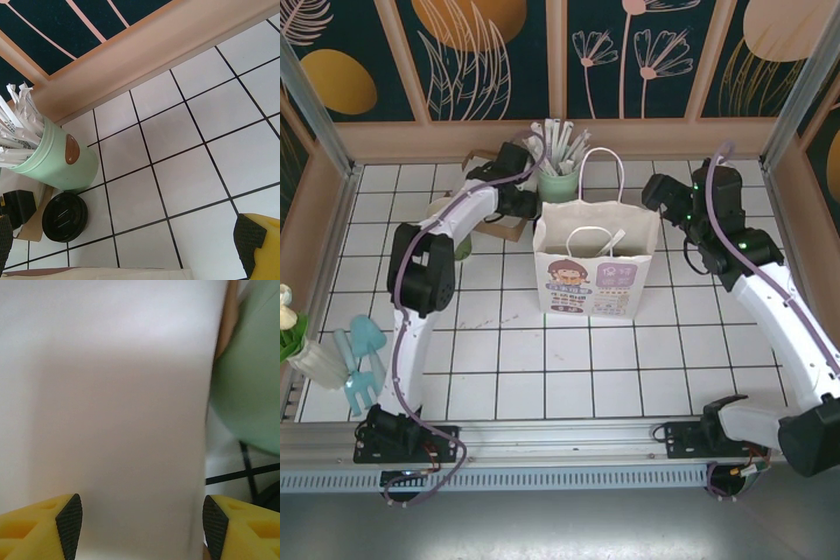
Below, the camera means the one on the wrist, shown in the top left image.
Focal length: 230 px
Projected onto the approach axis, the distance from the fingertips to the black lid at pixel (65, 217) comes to twenty-six centimetres.
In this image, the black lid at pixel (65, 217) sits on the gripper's left.
